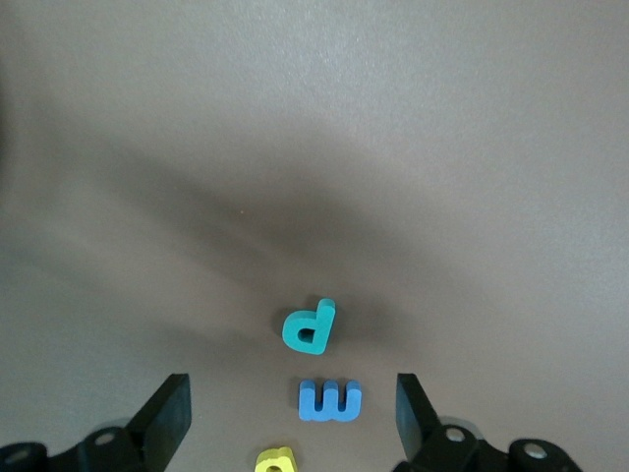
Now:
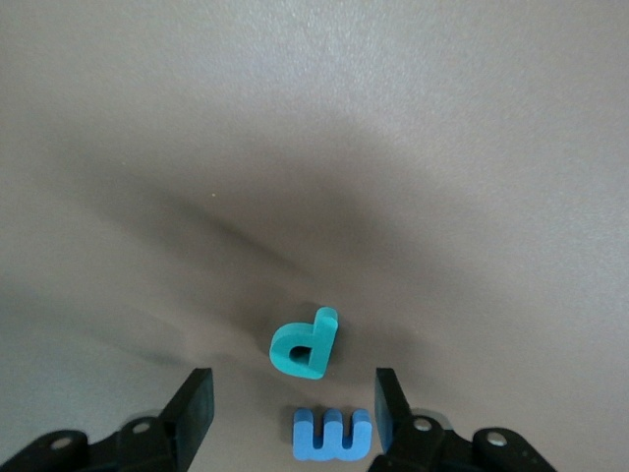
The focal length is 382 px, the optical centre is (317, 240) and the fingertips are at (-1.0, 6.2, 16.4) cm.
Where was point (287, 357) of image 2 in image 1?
[295, 336]
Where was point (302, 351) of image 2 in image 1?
[308, 332]
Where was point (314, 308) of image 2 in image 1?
[316, 298]
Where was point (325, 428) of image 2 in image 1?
[324, 394]
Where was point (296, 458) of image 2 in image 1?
[301, 419]
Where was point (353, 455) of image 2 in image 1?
[346, 417]
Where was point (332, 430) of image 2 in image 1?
[330, 396]
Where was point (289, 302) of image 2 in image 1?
[297, 293]
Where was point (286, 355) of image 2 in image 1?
[295, 335]
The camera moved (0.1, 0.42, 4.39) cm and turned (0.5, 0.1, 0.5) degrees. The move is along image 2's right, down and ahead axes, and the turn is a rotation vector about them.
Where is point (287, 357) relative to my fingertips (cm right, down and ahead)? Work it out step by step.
Same point in image 1: (295, 336)
Lens distortion: small
Corrected for the turn = (295, 336) rotated by (-0.5, -0.1, -0.5) degrees = (295, 340)
Shift in y = 340 − 357 = -17 px
Pixels from centre = 340 − 240 = 100 px
Depth = (focal length × move down − pixels from centre × move ahead) / shift = (382 × 0.42 − 100 × 4.39) / (-17) = (160.44 − 439) / (-17) = -278.56 / (-17) = 16.4 cm
Right of the camera = (x − centre x) × depth / focal length = (287 − 317) × 16.4 / 382 = -1.3 cm
Down from the camera = (y − centre y) × depth / focal length = (357 − 240) × 16.4 / 382 = 5.0 cm
From the fingertips = (right, down, depth) − fingertips = (-1.3, 5.0, 16.4) − (-1.0, 6.2, 16.4) = (-0.3, -1.2, 0.0) cm
Would closing now pinch that exact spot? maybe
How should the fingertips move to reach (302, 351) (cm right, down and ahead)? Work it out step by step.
Same point in image 1: (308, 332)
Lens distortion: small
Corrected for the turn = (308, 332) rotated by (-0.5, -0.1, -0.5) degrees = (308, 336)
Shift in y = 336 − 351 = -15 px
Pixels from centre = 336 − 240 = 96 px
Depth = (focal length × move down − pixels from centre × move ahead) / shift = (382 × 0.42 − 96 × 4.39) / (-15) = (160.44 − 421.44) / (-15) = -261 / (-15) = 17.4 cm
Right of the camera = (x − centre x) × depth / focal length = (302 − 317) × 17.4 / 382 = -0.7 cm
Down from the camera = (y − centre y) × depth / focal length = (351 − 240) × 17.4 / 382 = 5.1 cm
From the fingertips = (right, down, depth) − fingertips = (-0.7, 5.1, 17.4) − (-1.0, 6.2, 16.4) = (0.3, -1.1, 1.0) cm
Would closing now pinch that exact spot? maybe
